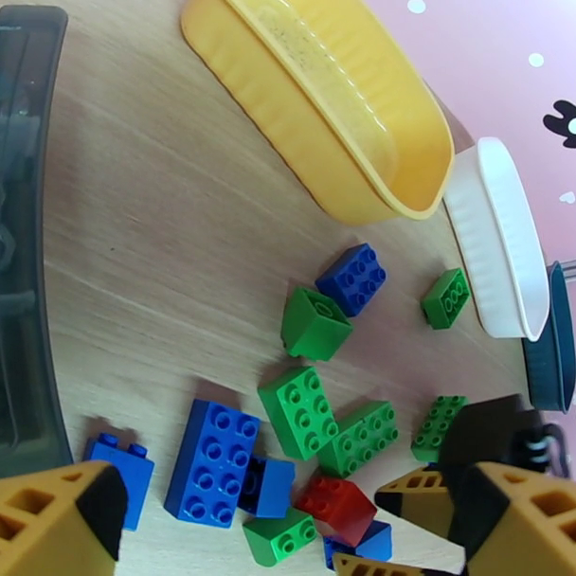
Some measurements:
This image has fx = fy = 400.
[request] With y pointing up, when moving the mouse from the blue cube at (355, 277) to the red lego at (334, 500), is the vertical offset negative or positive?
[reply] negative
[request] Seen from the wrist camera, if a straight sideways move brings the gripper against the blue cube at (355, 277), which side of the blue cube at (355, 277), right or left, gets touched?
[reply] left
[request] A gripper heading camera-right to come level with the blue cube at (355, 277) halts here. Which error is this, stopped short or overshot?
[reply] stopped short
